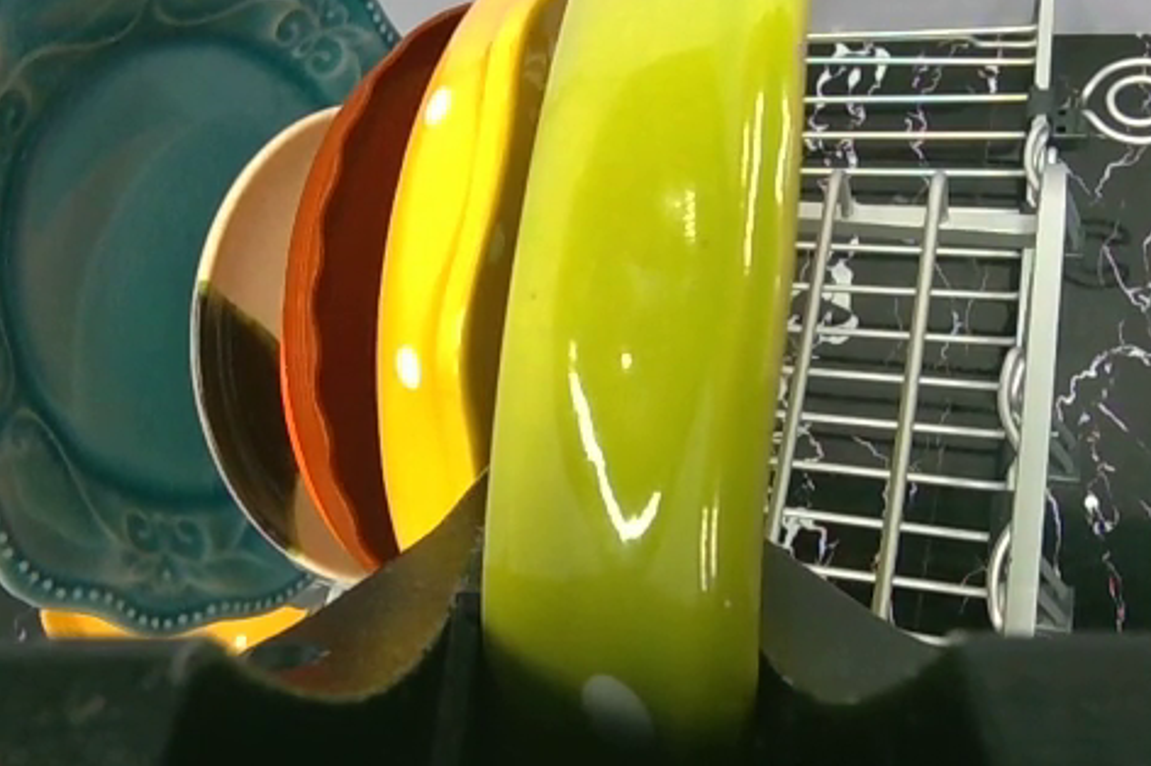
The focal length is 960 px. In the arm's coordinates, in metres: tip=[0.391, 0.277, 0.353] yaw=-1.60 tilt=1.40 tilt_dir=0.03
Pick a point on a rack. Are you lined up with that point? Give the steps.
Rack: at (925, 501)
Spot straight below the gripper: (829, 749)
Offset right in the picture ≈ 0.059 m
Offset up in the picture ≈ 0.110 m
Picture right, in the arm's axes = (cos(yaw), sin(yaw)) = (cos(-1.60), sin(-1.60)) = (-0.029, -1.000)
Picture up, in the arm's axes = (-sin(yaw), cos(yaw)) = (1.000, -0.029)
Move = offset right × picture right + offset up × picture up = 0.059 × (-0.029, -1.000) + 0.110 × (1.000, -0.029) = (0.108, -0.062) m
Goal = tip + move = (0.391, 0.277) + (0.108, -0.062) = (0.499, 0.215) m
Distance to move = √(0.108² + (-0.062)²) = 0.125 m
Lined up (within 0.02 m)? 0.125 ≥ 0.02, so no
